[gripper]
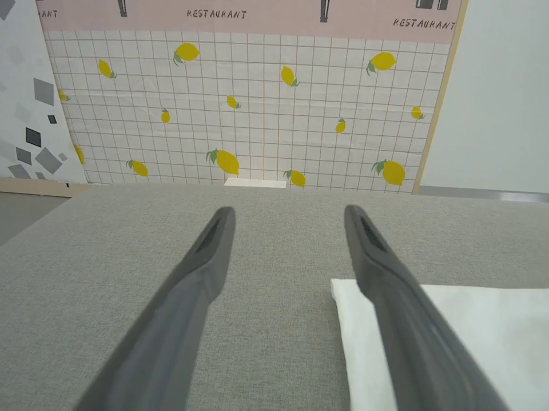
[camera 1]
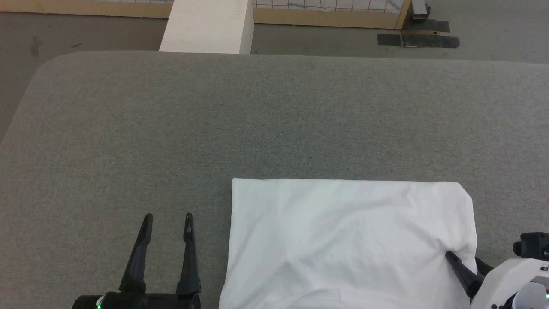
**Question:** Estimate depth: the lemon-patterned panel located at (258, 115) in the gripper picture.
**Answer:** Close to 93.8 centimeters.

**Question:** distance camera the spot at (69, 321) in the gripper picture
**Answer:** Somewhere near 25.8 centimeters.

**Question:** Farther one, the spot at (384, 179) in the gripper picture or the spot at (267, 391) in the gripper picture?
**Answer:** I'd go with the spot at (384, 179) in the gripper picture.

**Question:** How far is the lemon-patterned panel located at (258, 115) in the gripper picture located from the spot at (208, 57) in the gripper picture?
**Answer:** That's roughly 23.2 centimeters.

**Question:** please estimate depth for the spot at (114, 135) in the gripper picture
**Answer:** Roughly 102.6 centimeters.

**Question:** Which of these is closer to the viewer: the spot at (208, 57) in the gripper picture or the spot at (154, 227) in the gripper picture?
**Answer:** That would be the spot at (154, 227) in the gripper picture.

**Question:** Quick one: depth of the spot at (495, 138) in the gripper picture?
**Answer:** About 105.9 centimeters.

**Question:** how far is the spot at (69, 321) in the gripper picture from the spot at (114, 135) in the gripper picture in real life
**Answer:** Straight line: 94.1 centimeters.

